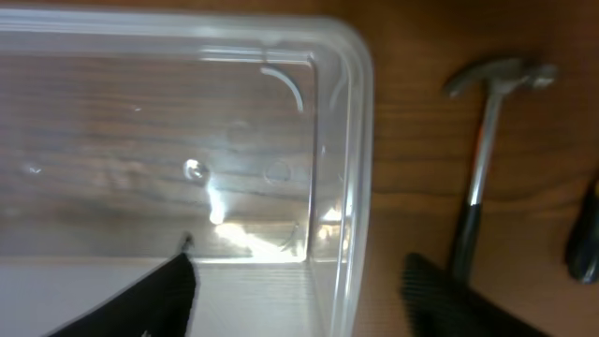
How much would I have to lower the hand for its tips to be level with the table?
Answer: I'd estimate 13.5 centimetres.
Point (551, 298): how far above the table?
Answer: It's 0.0 centimetres up.
